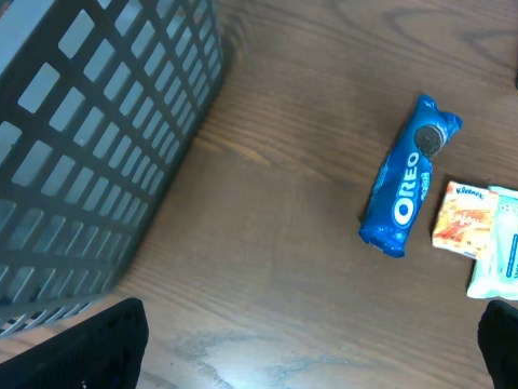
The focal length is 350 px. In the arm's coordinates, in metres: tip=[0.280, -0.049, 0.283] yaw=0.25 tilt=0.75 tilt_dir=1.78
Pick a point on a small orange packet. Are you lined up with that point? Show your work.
Small orange packet: pixel (460, 217)
Going straight down, the gripper lands at: (299, 304)
Error right in the picture ≈ 0.168 m
Error up in the picture ≈ 0.089 m
Picture right, in the arm's axes = (cos(yaw), sin(yaw)) = (cos(0.25), sin(0.25)) = (0.969, 0.247)
Picture up, in the arm's axes = (-sin(yaw), cos(yaw)) = (-0.247, 0.969)
Move = error right · picture right + error up · picture up = 0.168 · (0.969, 0.247) + 0.089 · (-0.247, 0.969) = (0.141, 0.128) m
Target = tip + move = (0.280, -0.049) + (0.141, 0.128) = (0.421, 0.079) m
Length of the move = √(0.141² + 0.128²) = 0.190 m
Lined up (within 0.02 m)? 0.190 ≥ 0.02, so no
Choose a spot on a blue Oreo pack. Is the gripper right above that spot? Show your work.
Blue Oreo pack: pixel (406, 178)
Going straight down, the gripper lands at: (299, 304)
Error right in the picture ≈ 0.113 m
Error up in the picture ≈ 0.133 m
Picture right, in the arm's axes = (cos(yaw), sin(yaw)) = (cos(0.25), sin(0.25)) = (0.969, 0.247)
Picture up, in the arm's axes = (-sin(yaw), cos(yaw)) = (-0.247, 0.969)
Move = error right · picture right + error up · picture up = 0.113 · (0.969, 0.247) + 0.133 · (-0.247, 0.969) = (0.077, 0.157) m
Target = tip + move = (0.280, -0.049) + (0.077, 0.157) = (0.357, 0.108) m
Length of the move = √(0.077² + 0.157²) = 0.175 m
Lined up (within 0.02 m)? 0.175 ≥ 0.02, so no
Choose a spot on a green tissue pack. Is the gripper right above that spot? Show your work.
Green tissue pack: pixel (514, 243)
Going straight down, the gripper lands at: (299, 304)
Error right in the picture ≈ 0.217 m
Error up in the picture ≈ 0.061 m
Picture right, in the arm's axes = (cos(yaw), sin(yaw)) = (cos(0.25), sin(0.25)) = (0.969, 0.247)
Picture up, in the arm's axes = (-sin(yaw), cos(yaw)) = (-0.247, 0.969)
Move = error right · picture right + error up · picture up = 0.217 · (0.969, 0.247) + 0.061 · (-0.247, 0.969) = (0.195, 0.113) m
Target = tip + move = (0.280, -0.049) + (0.195, 0.113) = (0.475, 0.064) m
Length of the move = √(0.195² + 0.113²) = 0.225 m
Lined up (within 0.02 m)? 0.225 ≥ 0.02, so no
